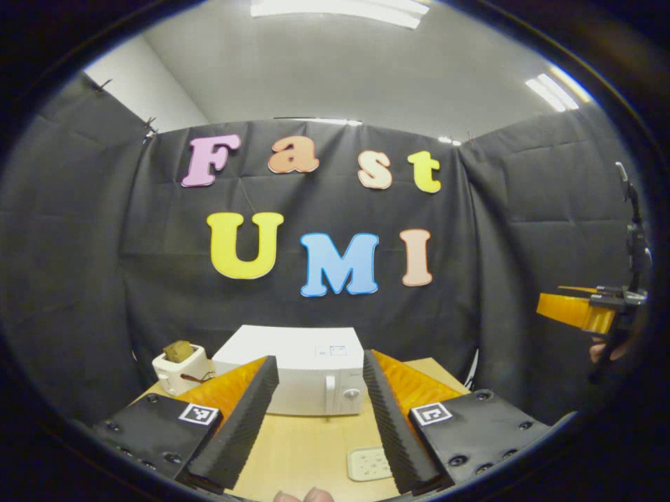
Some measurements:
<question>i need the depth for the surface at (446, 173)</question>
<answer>about 117.0 cm</answer>
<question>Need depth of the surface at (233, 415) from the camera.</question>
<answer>about 6.1 cm</answer>
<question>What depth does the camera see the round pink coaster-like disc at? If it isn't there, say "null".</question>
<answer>null</answer>
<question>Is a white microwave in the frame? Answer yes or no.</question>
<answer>yes</answer>
